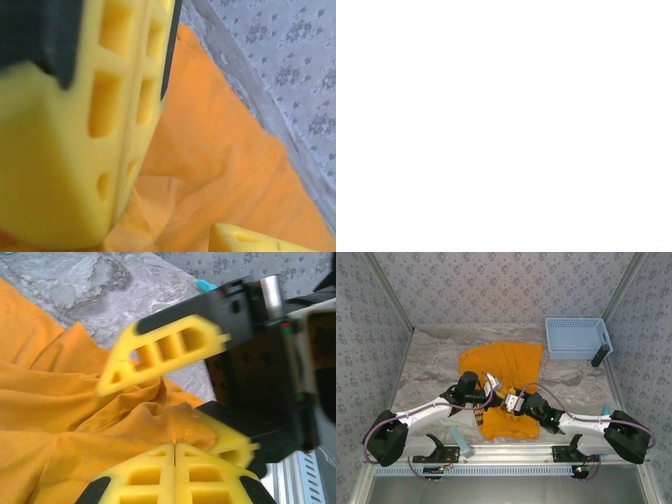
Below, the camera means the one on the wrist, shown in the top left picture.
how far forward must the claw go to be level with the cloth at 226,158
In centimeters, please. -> 22.7cm forward.
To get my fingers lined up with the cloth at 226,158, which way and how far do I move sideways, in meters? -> It's 0.096m to the right.
